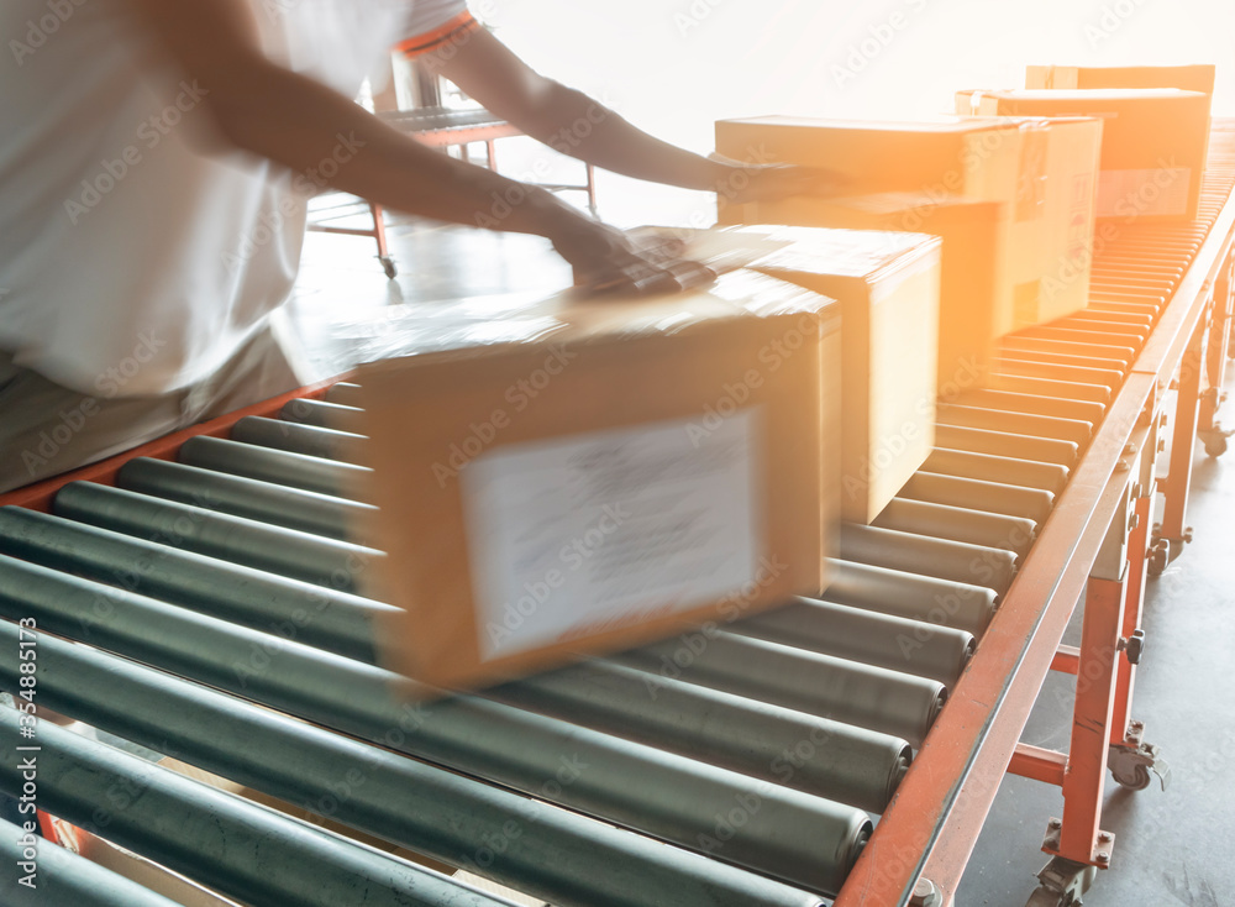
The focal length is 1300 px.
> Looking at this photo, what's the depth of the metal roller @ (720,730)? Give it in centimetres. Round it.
96
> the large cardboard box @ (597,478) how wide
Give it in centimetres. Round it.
37
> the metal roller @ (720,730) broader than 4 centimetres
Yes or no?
yes
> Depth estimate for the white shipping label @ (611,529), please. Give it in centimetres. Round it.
102
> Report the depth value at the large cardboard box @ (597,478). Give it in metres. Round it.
1.00
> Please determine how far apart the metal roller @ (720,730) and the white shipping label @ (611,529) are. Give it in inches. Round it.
7
